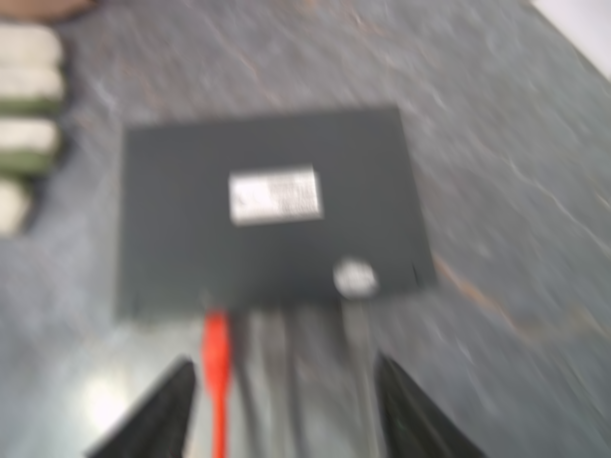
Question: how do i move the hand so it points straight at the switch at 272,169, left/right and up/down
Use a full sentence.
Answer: The end effector points straight at the switch at 272,169 after shifting 0.5cm left and 4.7cm up.

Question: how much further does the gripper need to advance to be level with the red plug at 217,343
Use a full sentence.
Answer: Along the gripper's pointing direction, the red plug at 217,343 lies ahead of the fingertips by 3.3cm.

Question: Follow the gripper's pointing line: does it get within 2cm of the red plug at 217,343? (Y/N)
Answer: N

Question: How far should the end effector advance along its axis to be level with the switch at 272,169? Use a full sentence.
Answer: The gripper's remaining advance to be level with the switch at 272,169 is 8.3cm.

